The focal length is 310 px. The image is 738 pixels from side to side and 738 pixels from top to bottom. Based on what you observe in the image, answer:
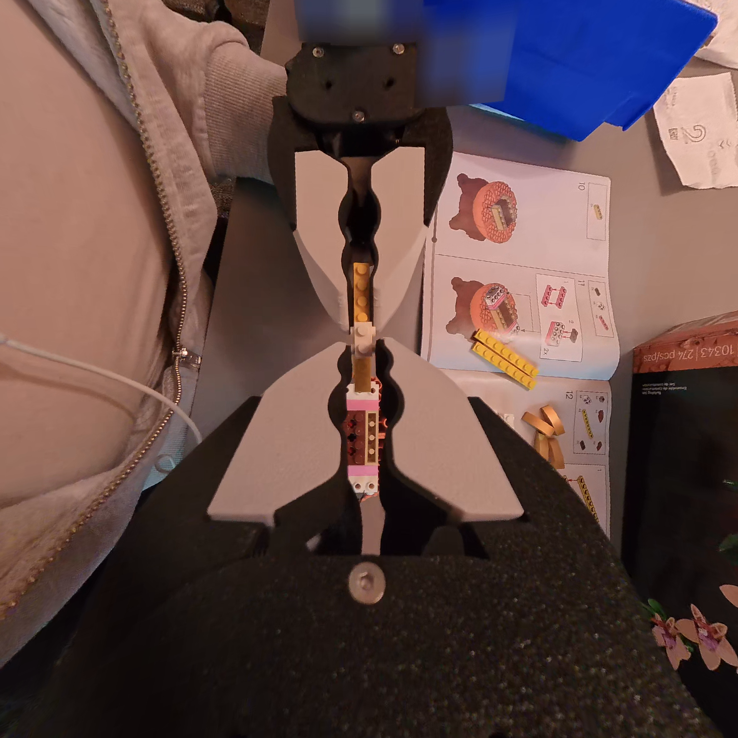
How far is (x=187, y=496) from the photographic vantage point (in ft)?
0.217

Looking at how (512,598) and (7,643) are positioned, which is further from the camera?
(7,643)

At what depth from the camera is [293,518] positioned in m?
0.065

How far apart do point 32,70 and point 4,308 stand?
8.8 centimetres

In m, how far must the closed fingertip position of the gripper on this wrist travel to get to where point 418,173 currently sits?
0.089

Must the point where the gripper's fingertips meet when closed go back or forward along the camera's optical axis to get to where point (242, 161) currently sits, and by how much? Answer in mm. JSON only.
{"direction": "forward", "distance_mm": 90}

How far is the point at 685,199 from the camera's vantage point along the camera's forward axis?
11.99 inches

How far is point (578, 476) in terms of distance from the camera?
268mm

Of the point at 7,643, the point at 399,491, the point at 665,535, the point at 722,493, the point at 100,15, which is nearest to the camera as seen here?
the point at 399,491

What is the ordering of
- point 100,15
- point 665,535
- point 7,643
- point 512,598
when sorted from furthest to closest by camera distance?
point 665,535 > point 7,643 > point 100,15 > point 512,598

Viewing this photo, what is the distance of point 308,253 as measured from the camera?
0.148 metres

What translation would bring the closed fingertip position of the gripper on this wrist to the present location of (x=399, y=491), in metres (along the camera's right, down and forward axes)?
(0.008, 0.037, -0.074)

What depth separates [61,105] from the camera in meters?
0.121

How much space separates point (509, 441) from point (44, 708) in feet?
0.301

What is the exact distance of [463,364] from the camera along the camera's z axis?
26.0cm

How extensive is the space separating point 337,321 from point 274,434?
8.1 cm

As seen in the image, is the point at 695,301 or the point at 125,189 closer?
the point at 125,189

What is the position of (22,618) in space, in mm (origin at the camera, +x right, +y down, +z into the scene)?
(-158, 114, 141)

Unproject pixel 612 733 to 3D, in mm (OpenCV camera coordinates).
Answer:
(29, 43, 36)

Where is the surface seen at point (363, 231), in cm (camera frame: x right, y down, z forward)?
(-0.4, -8.7, 19.6)

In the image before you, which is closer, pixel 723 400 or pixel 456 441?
pixel 456 441

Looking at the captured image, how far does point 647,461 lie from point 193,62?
44.3 centimetres

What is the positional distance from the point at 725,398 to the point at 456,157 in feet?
0.901

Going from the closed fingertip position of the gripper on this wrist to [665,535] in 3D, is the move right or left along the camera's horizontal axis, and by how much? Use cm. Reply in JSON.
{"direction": "right", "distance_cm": 22.6}

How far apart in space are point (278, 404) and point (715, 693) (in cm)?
32.5

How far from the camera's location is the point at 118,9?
124mm

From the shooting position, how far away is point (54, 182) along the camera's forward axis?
0.398 ft
